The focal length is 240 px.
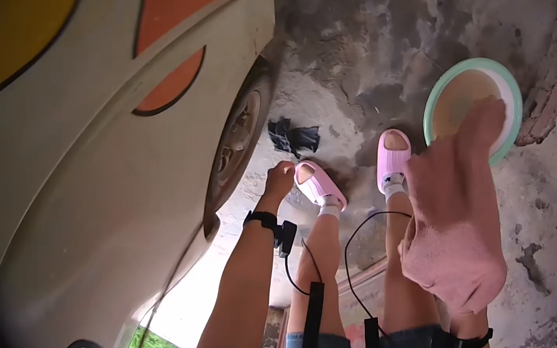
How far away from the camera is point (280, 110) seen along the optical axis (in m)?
0.77

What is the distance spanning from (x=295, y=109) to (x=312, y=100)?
6.5 cm

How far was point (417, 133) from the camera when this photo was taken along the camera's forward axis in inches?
26.30

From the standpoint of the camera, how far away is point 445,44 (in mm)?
514

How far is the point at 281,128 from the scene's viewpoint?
783 mm

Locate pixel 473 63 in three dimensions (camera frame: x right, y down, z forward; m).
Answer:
(0.509, -0.290, 0.425)

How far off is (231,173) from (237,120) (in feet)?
0.51

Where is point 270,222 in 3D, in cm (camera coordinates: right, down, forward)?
(-1.6, 9.1, 44.3)

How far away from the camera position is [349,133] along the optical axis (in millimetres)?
752

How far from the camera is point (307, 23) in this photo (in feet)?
1.98

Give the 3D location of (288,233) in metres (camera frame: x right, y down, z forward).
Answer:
(0.018, 0.113, 0.449)

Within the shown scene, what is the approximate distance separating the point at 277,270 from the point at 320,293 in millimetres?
792

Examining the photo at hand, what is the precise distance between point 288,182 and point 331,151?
0.33 m

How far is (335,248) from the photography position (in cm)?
66.2

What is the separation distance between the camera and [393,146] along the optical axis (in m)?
0.70

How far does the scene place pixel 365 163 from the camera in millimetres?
796

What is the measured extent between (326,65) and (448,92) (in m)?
0.47

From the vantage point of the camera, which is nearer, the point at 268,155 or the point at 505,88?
the point at 505,88

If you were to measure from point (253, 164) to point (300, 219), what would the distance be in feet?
1.00
